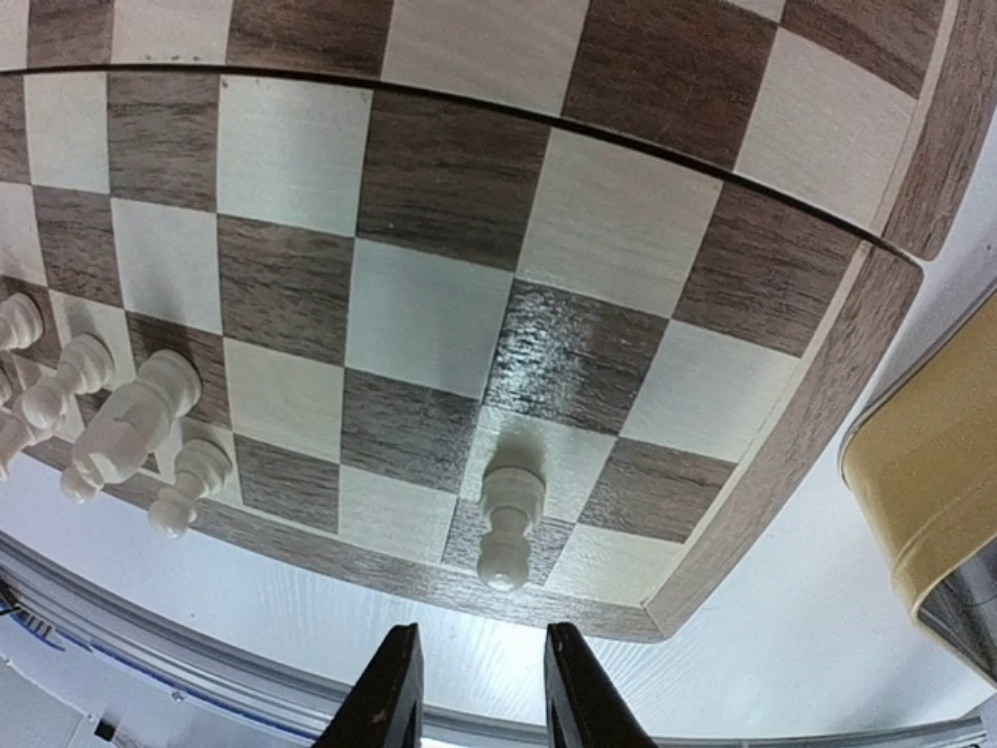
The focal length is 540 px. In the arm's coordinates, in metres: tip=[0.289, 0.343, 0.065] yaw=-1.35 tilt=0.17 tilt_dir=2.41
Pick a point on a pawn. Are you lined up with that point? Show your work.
Pawn: at (203, 466)
Spot straight below the gripper: (494, 575)
Gap right in the image ~ -0.080 m
Gap up in the image ~ 0.006 m
Image right, in the arm's axes = (cos(yaw), sin(yaw)) = (cos(-1.35), sin(-1.35)) = (0.219, -0.976)
Image up, in the arm's axes = (-sin(yaw), cos(yaw)) = (0.976, 0.219)
Move = gap right * image right + gap up * image up = -0.080 * (0.219, -0.976) + 0.006 * (0.976, 0.219) = (-0.012, 0.079) m
Target = tip + move = (0.289, 0.343) + (-0.012, 0.079) = (0.277, 0.422) m
Distance to move = sqrt((-0.012)**2 + 0.079**2) = 0.080 m
Lined up (within 0.02 m)? 0.080 >= 0.02, so no
